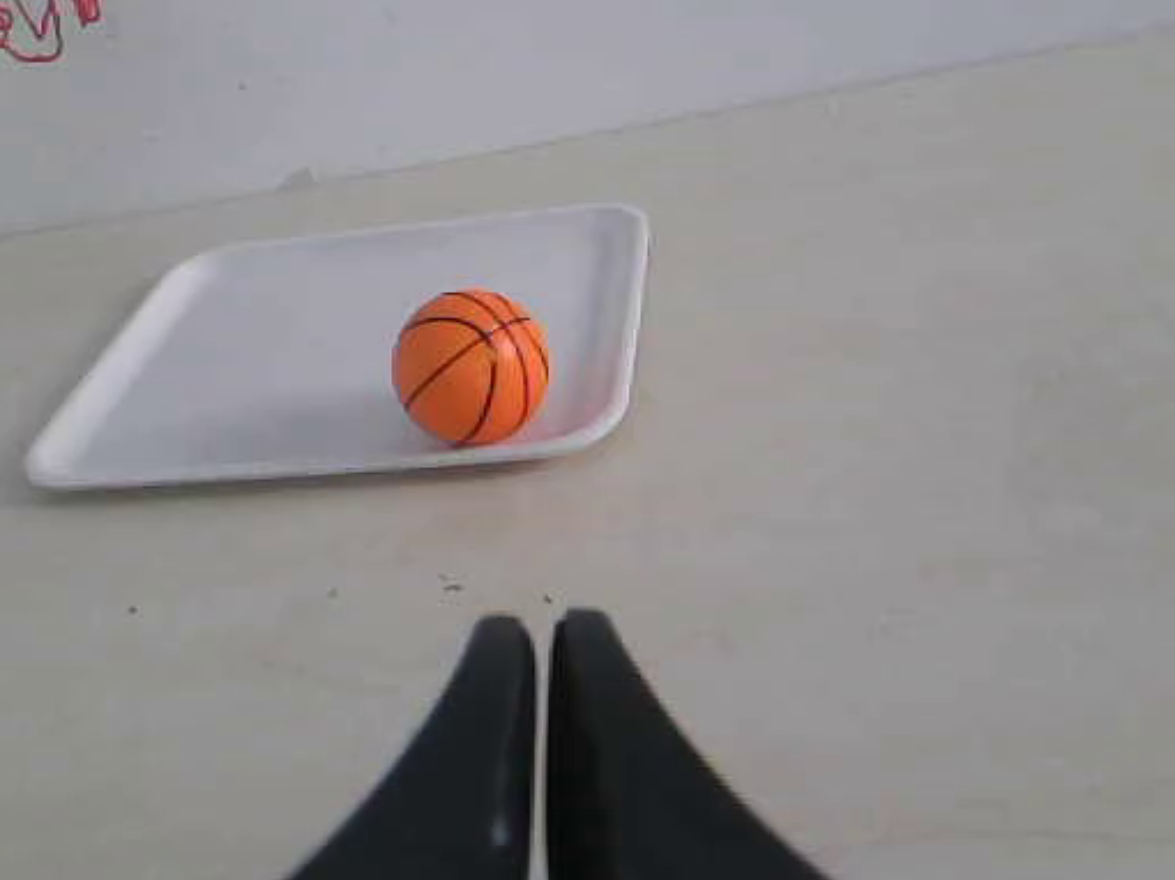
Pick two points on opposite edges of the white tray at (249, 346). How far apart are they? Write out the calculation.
Actual span ≈ 26.4 cm
Edge pixels: (77, 386), (638, 323)
Span in pixels = √((638 - 77)² + (386 - 323)²) = 565 px
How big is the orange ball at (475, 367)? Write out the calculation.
Actual span ≈ 5.9 cm
Edge pixels: (392, 367), (549, 367)
Span in pixels = 549 - 392 = 157 px
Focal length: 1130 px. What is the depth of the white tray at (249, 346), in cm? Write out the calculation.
Depth = focal length × actual span / span in pixels = 1130 × 26.4 / 565 = 52.8 cm
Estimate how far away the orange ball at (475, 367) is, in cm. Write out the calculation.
Depth = focal length × actual span / span in pixels = 1130 × 5.9 / 157 = 42.5 cm
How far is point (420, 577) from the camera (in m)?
0.396
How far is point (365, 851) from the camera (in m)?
0.074
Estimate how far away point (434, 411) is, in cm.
42.1
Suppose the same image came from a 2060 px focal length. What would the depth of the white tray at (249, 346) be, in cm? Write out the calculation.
Depth = focal length × actual span / span in pixels = 2060 × 26.4 / 565 = 96.3 cm
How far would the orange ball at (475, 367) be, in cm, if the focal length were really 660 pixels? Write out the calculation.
Depth = focal length × actual span / span in pixels = 660 × 5.9 / 157 = 24.8 cm
